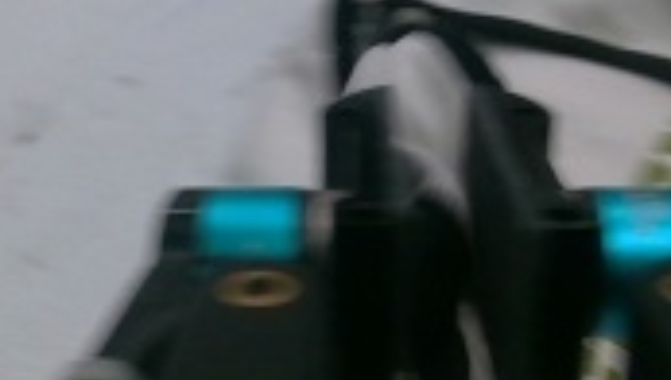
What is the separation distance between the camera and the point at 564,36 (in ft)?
0.81

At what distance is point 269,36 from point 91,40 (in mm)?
53

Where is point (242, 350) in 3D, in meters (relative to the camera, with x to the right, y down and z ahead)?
(-0.007, 0.012, 0.064)

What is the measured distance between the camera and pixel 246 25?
258 millimetres

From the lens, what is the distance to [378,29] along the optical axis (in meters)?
0.25

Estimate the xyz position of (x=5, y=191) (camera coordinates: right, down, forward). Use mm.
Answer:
(-82, 0, 210)

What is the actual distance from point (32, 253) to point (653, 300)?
0.16 meters

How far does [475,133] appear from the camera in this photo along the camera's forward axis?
98 millimetres

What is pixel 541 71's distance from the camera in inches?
9.54

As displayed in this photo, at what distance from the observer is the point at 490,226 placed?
0.09 m

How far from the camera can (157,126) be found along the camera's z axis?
227 mm

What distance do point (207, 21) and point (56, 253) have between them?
9.5cm

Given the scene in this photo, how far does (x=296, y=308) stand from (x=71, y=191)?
0.507 feet

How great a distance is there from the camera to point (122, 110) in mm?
230

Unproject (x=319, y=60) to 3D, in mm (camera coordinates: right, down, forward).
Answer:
(-4, -38, 245)

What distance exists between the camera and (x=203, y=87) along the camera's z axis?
23.8 centimetres

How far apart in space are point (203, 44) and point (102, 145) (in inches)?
1.93
